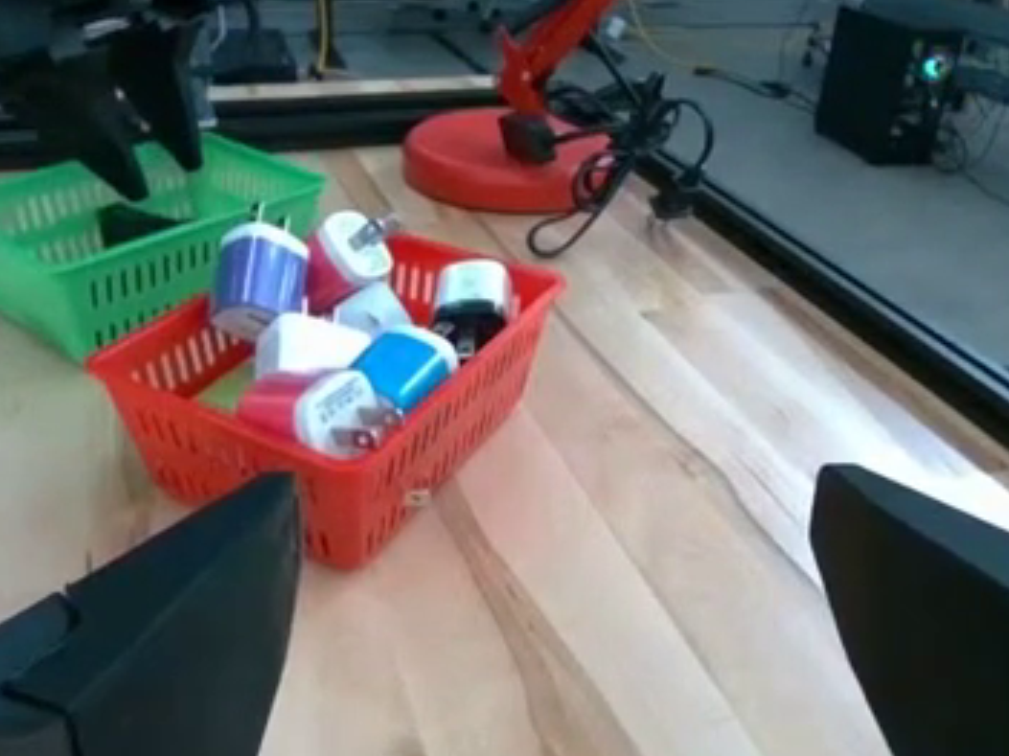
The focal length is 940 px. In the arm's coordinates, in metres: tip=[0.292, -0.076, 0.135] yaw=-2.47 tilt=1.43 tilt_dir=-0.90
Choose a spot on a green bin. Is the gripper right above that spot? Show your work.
Green bin: at (79, 291)
Going straight down, the gripper lands: below the picture
Error right in the picture ~ -0.181 m
Error up in the picture ~ 0.263 m
Picture right, in the arm's axes = (cos(yaw), sin(yaw)) = (cos(-2.47), sin(-2.47)) = (-0.783, -0.622)
Picture up, in the arm's axes = (-sin(yaw), cos(yaw)) = (0.622, -0.783)
Move = error right * picture right + error up * picture up = -0.181 * (-0.783, -0.622) + 0.263 * (0.622, -0.783) = (0.305, -0.093) m
New position = tip + move = (0.292, -0.076) + (0.305, -0.093) = (0.597, -0.169) m
Distance to move = sqrt(0.305**2 + (-0.093)**2) = 0.319 m
Lined up (within 0.02 m)? 0.319 >= 0.02, so no
